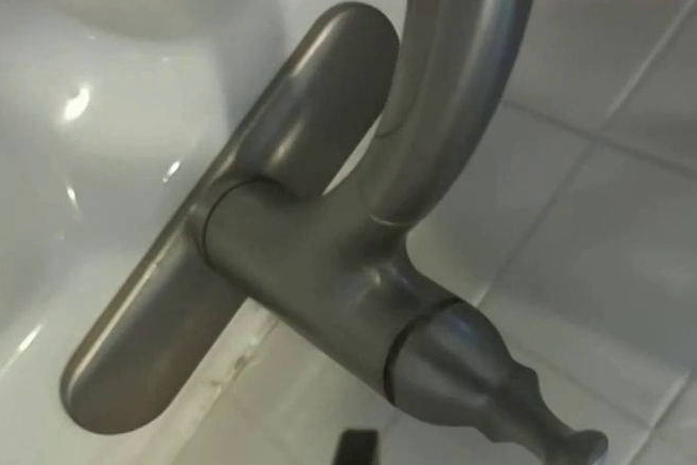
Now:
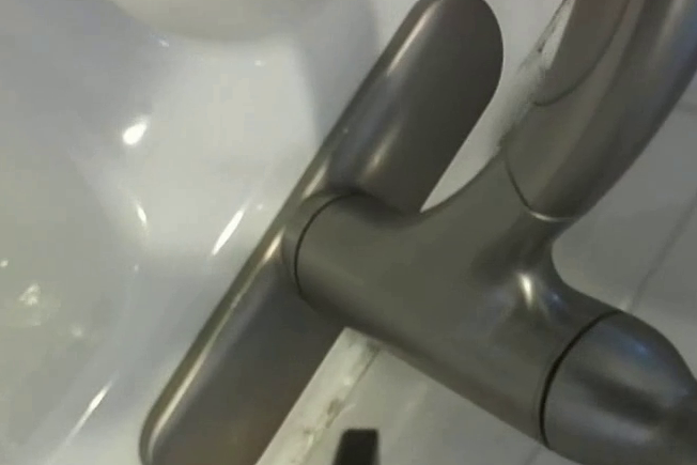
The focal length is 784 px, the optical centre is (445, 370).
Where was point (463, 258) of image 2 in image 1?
[332, 246]
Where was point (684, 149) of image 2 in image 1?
[547, 158]
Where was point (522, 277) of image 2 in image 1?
[372, 268]
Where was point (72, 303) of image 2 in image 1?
[3, 260]
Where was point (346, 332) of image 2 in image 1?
[250, 299]
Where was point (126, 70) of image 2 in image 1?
[57, 61]
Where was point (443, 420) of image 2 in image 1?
[332, 379]
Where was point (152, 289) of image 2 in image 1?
[75, 252]
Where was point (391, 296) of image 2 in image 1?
[278, 273]
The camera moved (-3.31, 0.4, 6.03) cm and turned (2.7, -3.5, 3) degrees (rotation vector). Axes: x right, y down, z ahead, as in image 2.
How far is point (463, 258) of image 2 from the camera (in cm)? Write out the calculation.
In image 1: (332, 246)
Lens distortion: small
With the camera's turn undone = (332, 246) rotated by (-2.7, 3.5, -3) degrees = (376, 289)
Shift in x = 376 − 463 = -87 px
Pixels from centre = 376 − 445 = -69 px
Depth = (focal length × move right − pixels from centre × move ahead) ÷ shift = (784 × (-3.31) − (-69) × 6.03) ÷ (-87) = (-2595.04 − (-416.07)) ÷ (-87) = -2178.97 ÷ (-87) = 25.0 cm
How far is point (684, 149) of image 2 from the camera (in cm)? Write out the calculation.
In image 1: (547, 158)
Lens distortion: small
With the camera's turn undone = (547, 158) rotated by (-2.7, 3.5, -3) degrees = (584, 189)
Shift in x = 584 − 684 = -100 px
Pixels from centre = 584 − 445 = 139 px
Depth = (focal length × move right − pixels from centre × move ahead) ÷ shift = (784 × (-3.31) − 139 × 6.03) ÷ (-100) = (-2595.04 − 838.17) ÷ (-100) = -3433.21 ÷ (-100) = 34.3 cm
